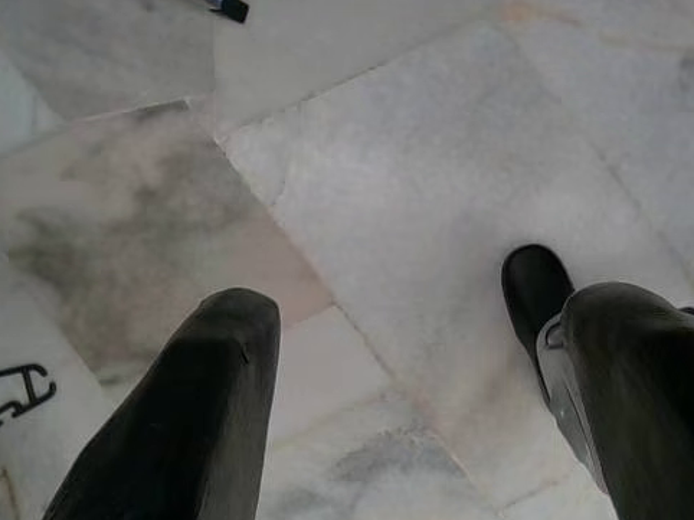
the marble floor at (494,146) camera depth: 61.3 cm
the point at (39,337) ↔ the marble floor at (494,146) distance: 58.9 cm
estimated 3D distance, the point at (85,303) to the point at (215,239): 18.5 cm
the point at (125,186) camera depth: 69.7 cm
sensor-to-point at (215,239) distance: 67.9 cm
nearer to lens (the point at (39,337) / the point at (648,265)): the point at (648,265)
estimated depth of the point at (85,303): 72.0 cm
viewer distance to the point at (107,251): 70.8 cm
